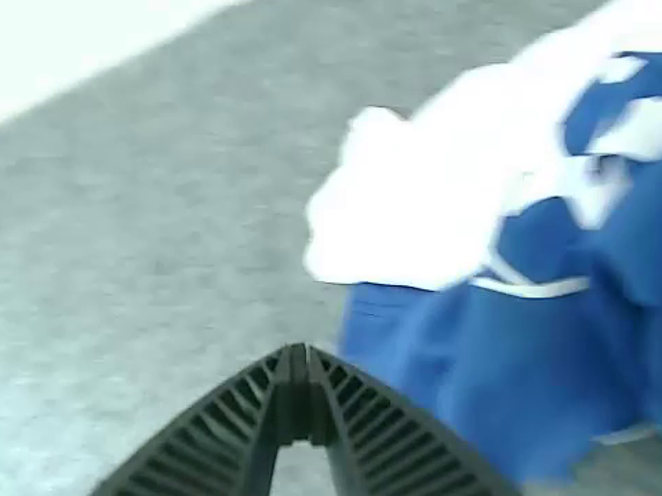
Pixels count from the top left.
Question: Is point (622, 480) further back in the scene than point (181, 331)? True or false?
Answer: False

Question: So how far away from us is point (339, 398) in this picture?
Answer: 11.1cm

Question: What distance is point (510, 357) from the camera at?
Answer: 23.2cm

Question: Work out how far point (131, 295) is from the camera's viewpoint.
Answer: 38.8cm

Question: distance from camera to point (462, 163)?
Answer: 33.5cm

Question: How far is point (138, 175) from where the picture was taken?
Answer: 42.6cm

